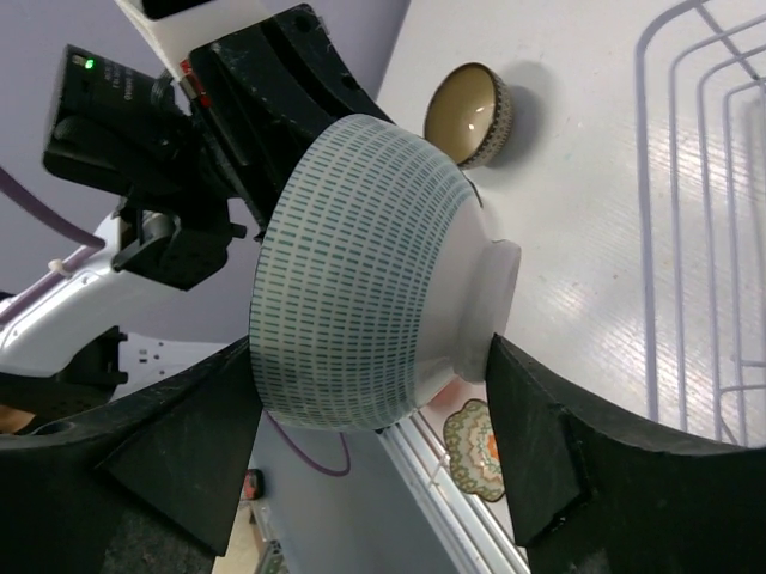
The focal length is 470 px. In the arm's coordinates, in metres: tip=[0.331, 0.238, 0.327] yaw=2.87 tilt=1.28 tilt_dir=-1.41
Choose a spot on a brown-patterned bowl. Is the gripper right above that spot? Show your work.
Brown-patterned bowl: pixel (469, 116)
Where the gripper would land: (754, 355)
Error right in the image ≈ -0.230 m
Error up in the image ≈ 0.274 m
Image right, in the arm's axes = (cos(yaw), sin(yaw)) = (cos(2.87), sin(2.87)) = (-0.963, 0.268)
Image up, in the arm's axes = (-sin(yaw), cos(yaw)) = (-0.268, -0.963)
Move = error right × image right + error up × image up = -0.230 × (-0.963, 0.268) + 0.274 × (-0.268, -0.963) = (0.148, -0.326) m
New position = tip + move = (0.331, 0.238) + (0.148, -0.326) = (0.479, -0.088) m
Length of the move = √(0.148² + (-0.326)²) = 0.358 m
Lined up (within 0.02 m)? 0.358 ≥ 0.02, so no
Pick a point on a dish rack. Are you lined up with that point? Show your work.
Dish rack: pixel (700, 89)
Where the gripper would land: (754, 355)
Error right in the image ≈ -0.008 m
Error up in the image ≈ 0.202 m
Image right, in the arm's axes = (cos(yaw), sin(yaw)) = (cos(2.87), sin(2.87)) = (-0.963, 0.268)
Image up, in the arm's axes = (-sin(yaw), cos(yaw)) = (-0.268, -0.963)
Move = error right × image right + error up × image up = -0.008 × (-0.963, 0.268) + 0.202 × (-0.268, -0.963) = (-0.046, -0.197) m
New position = tip + move = (0.331, 0.238) + (-0.046, -0.197) = (0.285, 0.041) m
Length of the move = √((-0.046)² + (-0.197)²) = 0.202 m
Lined up (within 0.02 m)? 0.202 ≥ 0.02, so no
